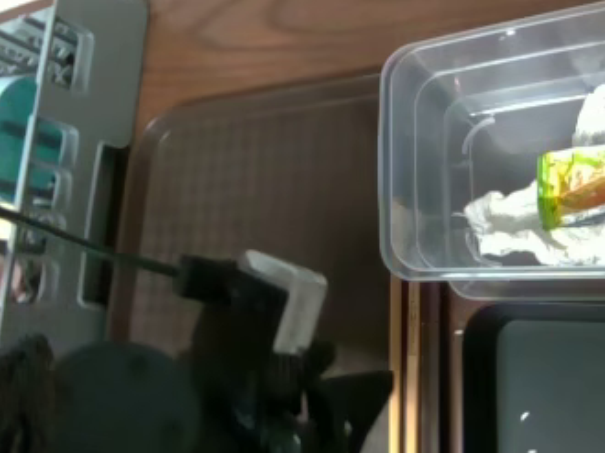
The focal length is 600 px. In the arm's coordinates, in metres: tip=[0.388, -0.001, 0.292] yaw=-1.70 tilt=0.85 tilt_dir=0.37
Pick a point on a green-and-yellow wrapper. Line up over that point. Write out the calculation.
Green-and-yellow wrapper: at (598, 180)
Spot straight below the gripper: (588, 361)
Offset right in the picture ≈ 0.019 m
Offset up in the picture ≈ 0.098 m
Picture right, in the arm's axes = (cos(yaw), sin(yaw)) = (cos(-1.70), sin(-1.70)) = (-0.129, -0.992)
Picture up, in the arm's axes = (-sin(yaw), cos(yaw)) = (0.992, -0.129)
Move = offset right · picture right + offset up · picture up = 0.019 · (-0.129, -0.992) + 0.098 · (0.992, -0.129) = (0.095, -0.031) m
New position = tip + move = (0.388, -0.001) + (0.095, -0.031) = (0.483, -0.032) m
Distance to move = √(0.095² + (-0.031)²) = 0.100 m
Lined up before the move (within 0.02 m)? 0.100 ≥ 0.02, so no
